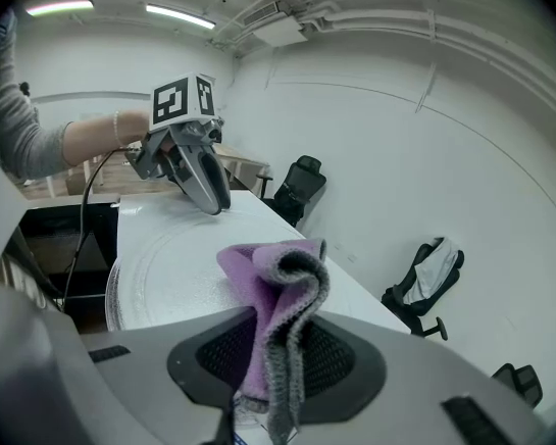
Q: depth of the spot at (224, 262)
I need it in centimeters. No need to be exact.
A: Approximately 12 centimeters.
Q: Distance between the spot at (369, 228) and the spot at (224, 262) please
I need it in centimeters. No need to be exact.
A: About 172 centimeters, straight-line.
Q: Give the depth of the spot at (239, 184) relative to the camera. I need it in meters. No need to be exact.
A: 3.32 meters, roughly.
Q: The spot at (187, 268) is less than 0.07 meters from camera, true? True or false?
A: false
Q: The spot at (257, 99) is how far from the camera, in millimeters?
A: Close to 2647 millimeters.
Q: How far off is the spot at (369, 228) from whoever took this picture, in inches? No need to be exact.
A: I'd estimate 59 inches.
